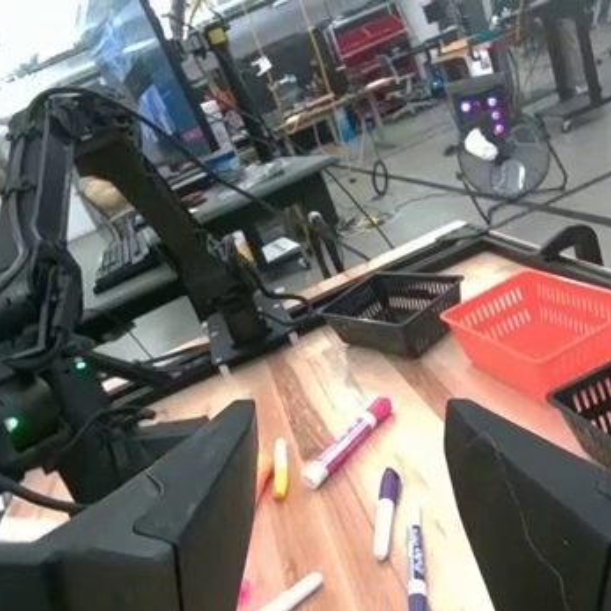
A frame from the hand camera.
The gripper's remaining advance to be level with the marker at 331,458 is 13.4 inches.
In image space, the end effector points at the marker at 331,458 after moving down.
